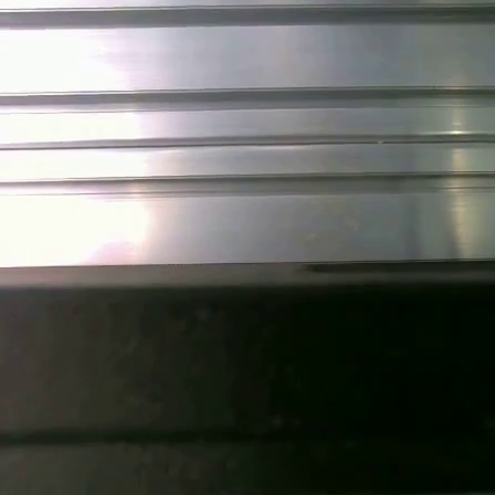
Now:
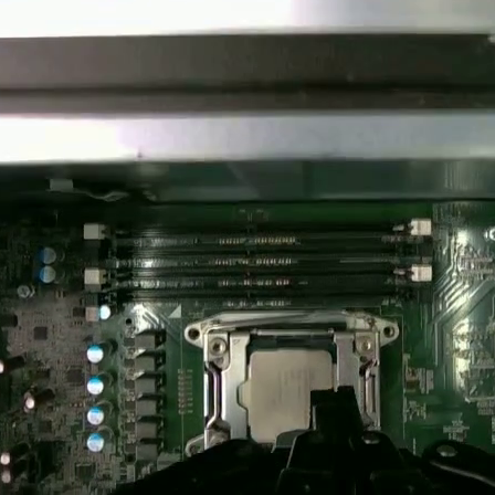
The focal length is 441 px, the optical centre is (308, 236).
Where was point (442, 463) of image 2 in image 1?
on the gripper
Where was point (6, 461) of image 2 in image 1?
out of view
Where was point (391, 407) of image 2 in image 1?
out of view
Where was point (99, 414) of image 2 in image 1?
out of view
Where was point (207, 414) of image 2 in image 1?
out of view
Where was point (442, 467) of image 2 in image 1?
on the gripper
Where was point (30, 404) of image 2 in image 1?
out of view
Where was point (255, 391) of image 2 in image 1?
out of view
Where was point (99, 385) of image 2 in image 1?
out of view
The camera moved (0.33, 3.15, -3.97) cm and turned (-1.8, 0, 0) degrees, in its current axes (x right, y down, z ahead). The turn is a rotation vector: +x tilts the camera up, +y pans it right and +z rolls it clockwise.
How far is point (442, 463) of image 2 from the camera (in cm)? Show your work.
In image 1: it moves with the camera, so can't triangulate
Estimated depth ≈ 10.5 cm
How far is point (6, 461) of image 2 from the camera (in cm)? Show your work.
In image 1: out of view, so can't triangulate
Estimated depth ≈ 19.8 cm
